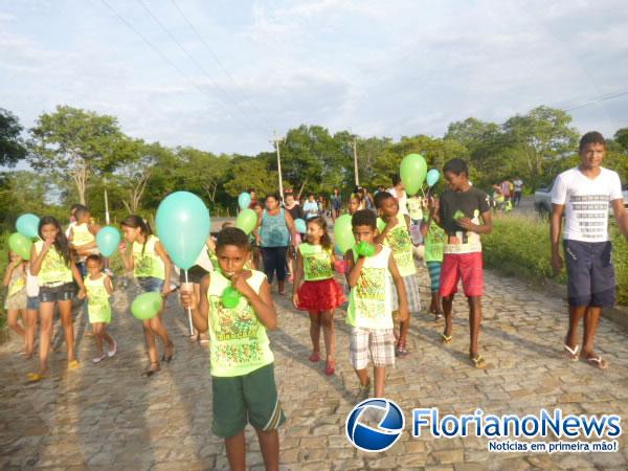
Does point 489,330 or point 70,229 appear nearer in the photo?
point 489,330

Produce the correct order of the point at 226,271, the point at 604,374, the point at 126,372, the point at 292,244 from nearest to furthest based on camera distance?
1. the point at 226,271
2. the point at 604,374
3. the point at 126,372
4. the point at 292,244

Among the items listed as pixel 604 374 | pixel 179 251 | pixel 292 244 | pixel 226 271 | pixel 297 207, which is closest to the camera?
pixel 226 271

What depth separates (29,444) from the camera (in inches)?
134

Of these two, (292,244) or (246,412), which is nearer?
(246,412)

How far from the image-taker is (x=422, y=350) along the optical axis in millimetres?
4633

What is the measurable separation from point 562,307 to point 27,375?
22.4 feet

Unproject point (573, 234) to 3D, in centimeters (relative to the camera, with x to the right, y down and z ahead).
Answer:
(236, 0, 383)

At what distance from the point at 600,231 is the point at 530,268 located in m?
3.99

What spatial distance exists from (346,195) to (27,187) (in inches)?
1702

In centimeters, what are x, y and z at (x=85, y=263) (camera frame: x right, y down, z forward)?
(-332, 40, 611)

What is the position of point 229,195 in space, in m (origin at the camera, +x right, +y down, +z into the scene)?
(-10.46, -5.00, 52.25)

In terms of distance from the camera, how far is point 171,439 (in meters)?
3.27

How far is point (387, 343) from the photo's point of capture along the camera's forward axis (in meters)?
3.36

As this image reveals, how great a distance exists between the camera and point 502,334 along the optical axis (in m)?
4.89

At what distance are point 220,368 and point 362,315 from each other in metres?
1.34

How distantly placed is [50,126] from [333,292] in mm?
35383

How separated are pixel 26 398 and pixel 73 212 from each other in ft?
9.15

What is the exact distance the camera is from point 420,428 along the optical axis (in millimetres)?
3127

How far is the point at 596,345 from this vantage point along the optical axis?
4305 millimetres

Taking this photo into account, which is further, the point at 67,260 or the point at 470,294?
the point at 67,260

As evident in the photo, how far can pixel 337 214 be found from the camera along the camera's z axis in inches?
792

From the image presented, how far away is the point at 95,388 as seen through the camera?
4414mm
